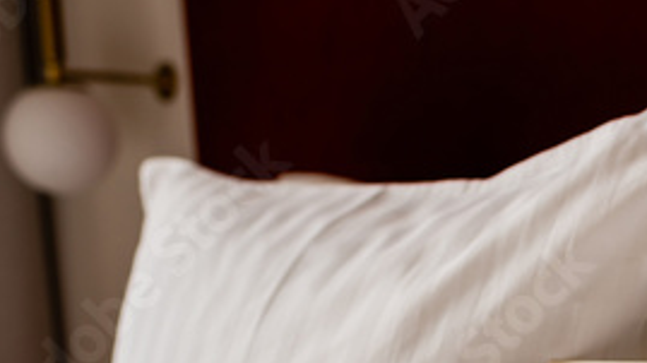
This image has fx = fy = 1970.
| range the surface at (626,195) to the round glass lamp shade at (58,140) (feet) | 3.9 |
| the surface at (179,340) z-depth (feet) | 5.1 |
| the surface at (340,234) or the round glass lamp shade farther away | round glass lamp shade |
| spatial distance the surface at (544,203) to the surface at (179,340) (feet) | 1.1 |
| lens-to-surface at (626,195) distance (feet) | 4.5 |
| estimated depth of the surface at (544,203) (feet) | 4.6 |
